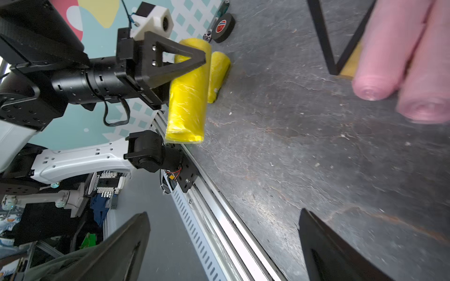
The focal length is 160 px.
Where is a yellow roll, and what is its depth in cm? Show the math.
Pixel: (188, 97)
Endpoints: (169, 89), (207, 92)
Apparent size = sqrt((207 - 169)^2 + (92 - 89)^2) = 38 px
Actual size: about 5.0 cm
Distance = focal length * actual size / apparent size = 160 * 5.0 / 38 = 21.1 cm
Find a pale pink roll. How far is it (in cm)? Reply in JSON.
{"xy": [396, 24], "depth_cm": 18.4}
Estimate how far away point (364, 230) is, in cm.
19.8
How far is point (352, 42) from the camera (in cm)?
25.5
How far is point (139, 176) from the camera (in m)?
0.642
